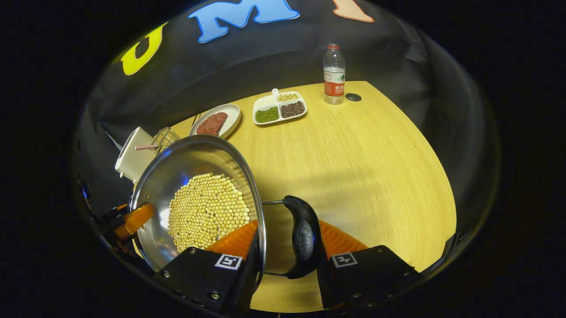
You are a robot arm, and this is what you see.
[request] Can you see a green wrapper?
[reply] no
[request] How far does the wooden tabletop at [353, 163] lie from the point of view of this shot?
[reply] 26.0 cm
[request] If you stretched a string from the spot at [271, 132] straight to the spot at [245, 82], how long would it be?
[reply] 30.1 cm
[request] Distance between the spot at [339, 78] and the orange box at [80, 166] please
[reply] not in this picture
